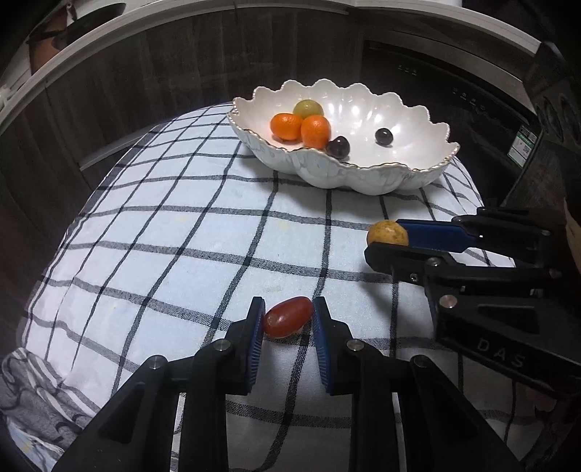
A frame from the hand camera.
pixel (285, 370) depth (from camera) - 126 millimeters
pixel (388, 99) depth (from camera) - 285 millimeters
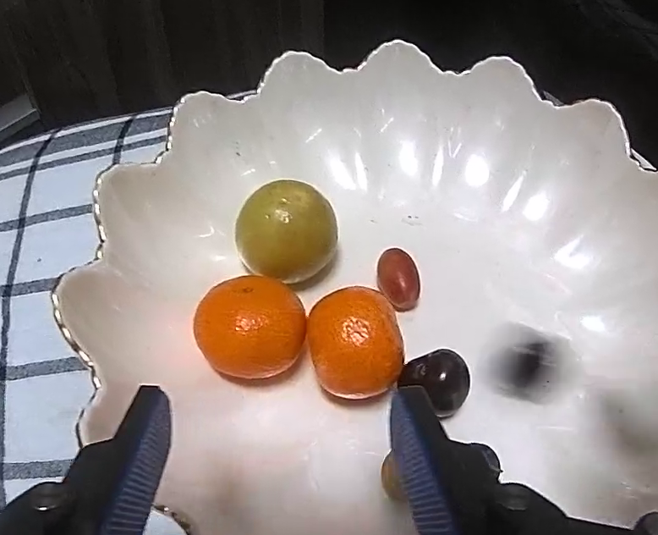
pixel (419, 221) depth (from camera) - 280 millimeters
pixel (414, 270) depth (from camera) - 241 millimeters
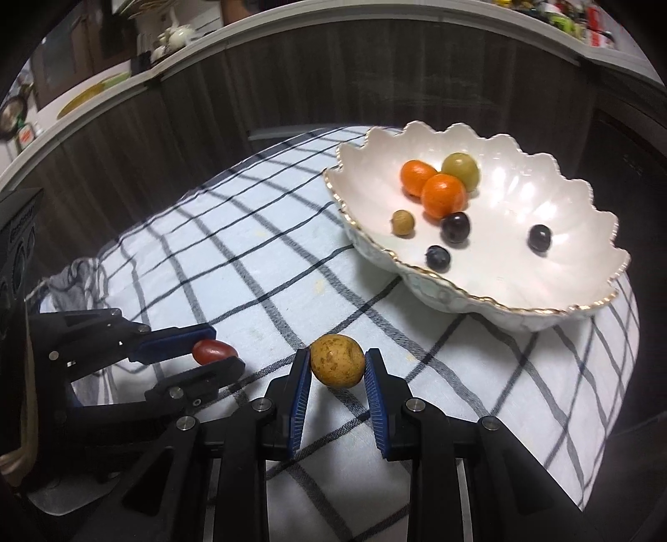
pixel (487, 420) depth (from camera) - 65 millimeters
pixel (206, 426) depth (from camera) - 69 millimeters
